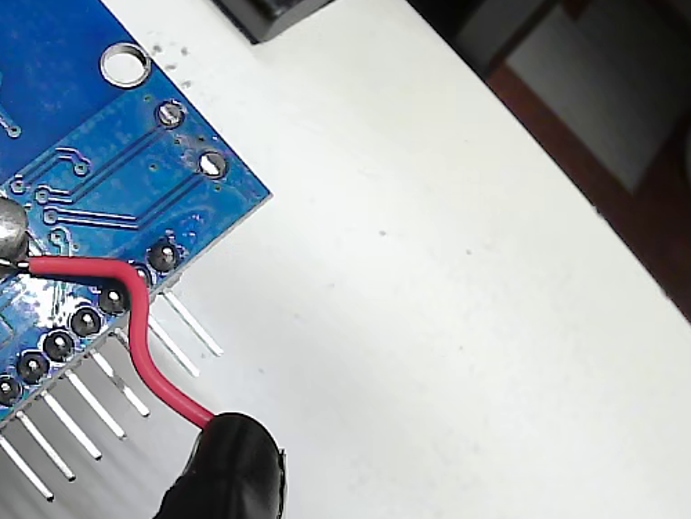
Distance of point [80, 514] from the lens? [millimetres] Digits only. -> 189
What's the spatial distance between point [80, 514] and point [517, 425]? [millimetres] Digits only. -> 103
How far into the scene is point [422, 348], counting from the camera? [millimetres] Digits only. -> 219
